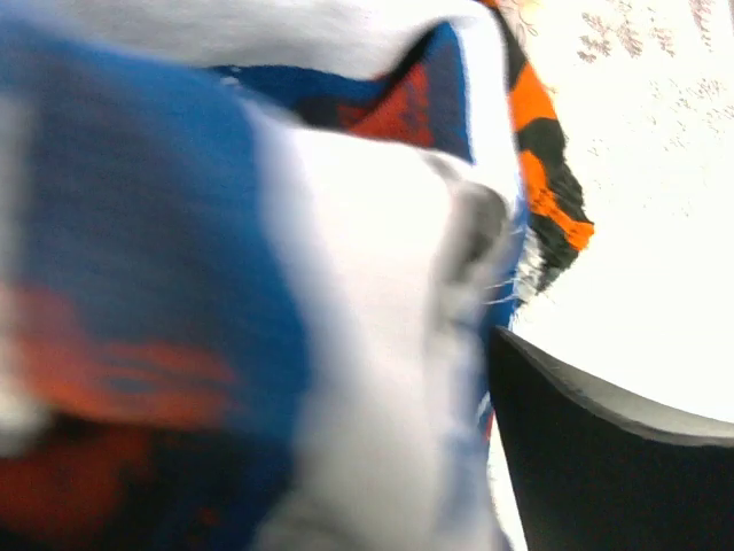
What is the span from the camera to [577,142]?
187 mm

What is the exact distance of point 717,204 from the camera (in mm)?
185

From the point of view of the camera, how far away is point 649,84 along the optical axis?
18.2 cm

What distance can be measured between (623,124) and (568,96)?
26mm

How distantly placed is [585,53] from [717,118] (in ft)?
0.196

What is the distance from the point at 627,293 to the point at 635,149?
61 millimetres

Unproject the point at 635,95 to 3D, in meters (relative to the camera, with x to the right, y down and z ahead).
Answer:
(0.109, -0.076, 0.183)

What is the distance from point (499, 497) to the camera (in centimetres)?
21.3

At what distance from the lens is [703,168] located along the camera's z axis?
0.184 metres

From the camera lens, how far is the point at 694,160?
0.184 meters

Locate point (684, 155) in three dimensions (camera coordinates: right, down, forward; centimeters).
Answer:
(13.0, -5.2, 18.4)

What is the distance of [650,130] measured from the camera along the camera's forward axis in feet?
0.605

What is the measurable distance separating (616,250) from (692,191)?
38 mm

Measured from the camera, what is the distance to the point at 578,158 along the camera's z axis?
188 millimetres

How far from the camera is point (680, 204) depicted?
187mm

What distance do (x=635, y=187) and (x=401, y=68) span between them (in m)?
0.136

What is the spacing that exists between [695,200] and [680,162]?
0.017 meters

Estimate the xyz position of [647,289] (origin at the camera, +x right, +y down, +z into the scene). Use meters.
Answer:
(0.119, 0.004, 0.192)
